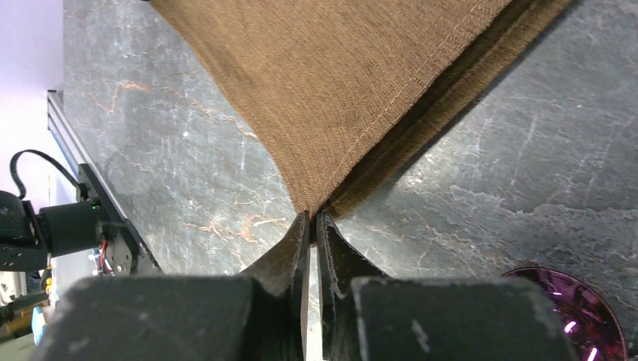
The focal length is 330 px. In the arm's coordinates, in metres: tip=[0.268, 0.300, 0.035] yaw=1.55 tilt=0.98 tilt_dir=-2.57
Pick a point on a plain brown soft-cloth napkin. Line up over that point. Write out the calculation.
Plain brown soft-cloth napkin: at (346, 75)
Going straight down, the gripper lands at: (348, 208)
Gap right in the image ≈ 0.000 m
Gap up in the image ≈ 0.067 m
Image right, in the arm's axes = (cos(yaw), sin(yaw)) = (cos(1.55), sin(1.55)) = (0.021, 1.000)
Image up, in the arm's axes = (-sin(yaw), cos(yaw)) = (-1.000, 0.021)
Move = gap right · image right + gap up · image up = 0.000 · (0.021, 1.000) + 0.067 · (-1.000, 0.021) = (-0.067, 0.001) m
Goal = tip + move = (0.268, 0.300) + (-0.067, 0.001) = (0.201, 0.301) m
Distance to move = √((-0.067)² + 0.001²) = 0.067 m
Lined up before moving (within 0.02 m)? 0.067 ≥ 0.02, so no
